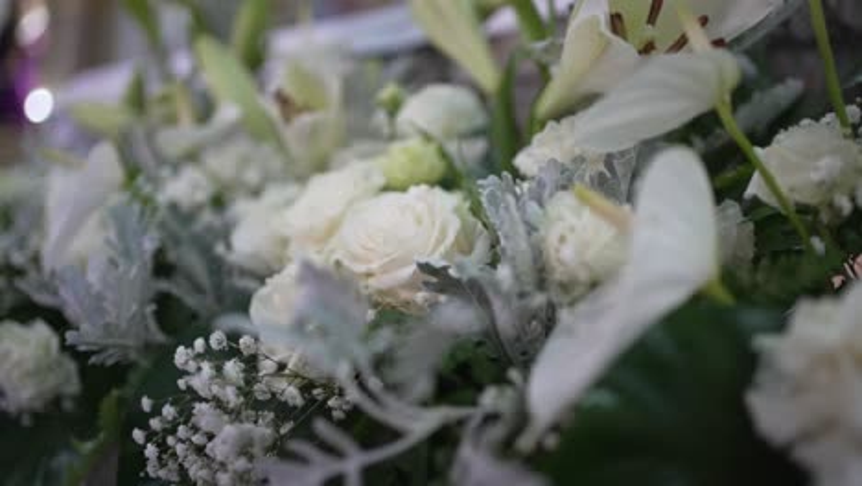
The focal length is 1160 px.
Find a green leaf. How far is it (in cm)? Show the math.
Pixel: (505, 118)
Endpoints: (505, 170), (512, 56)
Apparent size = √((512 - 505)² + (170 - 56)²) = 114 px
Actual size ≈ 7.1 cm
Depth = focal length × actual size / apparent size = 1160 × 7.1 / 114 = 72.2 cm
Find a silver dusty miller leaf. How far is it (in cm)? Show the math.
Pixel: (115, 293)
Endpoints: (100, 363), (131, 207)
Apparent size = √((131 - 100)² + (363 - 207)²) = 159 px
Actual size ≈ 8.8 cm
Depth = focal length × actual size / apparent size = 1160 × 8.8 / 159 = 64.2 cm
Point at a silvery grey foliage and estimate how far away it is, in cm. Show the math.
Pixel: (514, 269)
Endpoints: (494, 343), (546, 164)
Apparent size = √((546 - 494)² + (343 - 164)²) = 186 px
Actual size ≈ 8.2 cm
Depth = focal length × actual size / apparent size = 1160 × 8.2 / 186 = 51.1 cm
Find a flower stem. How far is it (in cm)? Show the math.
Pixel: (763, 172)
Endpoints: (719, 104), (813, 251)
Apparent size = √((813 - 719)² + (251 - 104)²) = 174 px
Actual size ≈ 7.3 cm
Depth = focal length × actual size / apparent size = 1160 × 7.3 / 174 = 48.7 cm
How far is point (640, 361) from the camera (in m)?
0.430
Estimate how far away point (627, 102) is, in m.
0.486
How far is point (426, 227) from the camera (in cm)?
57.4
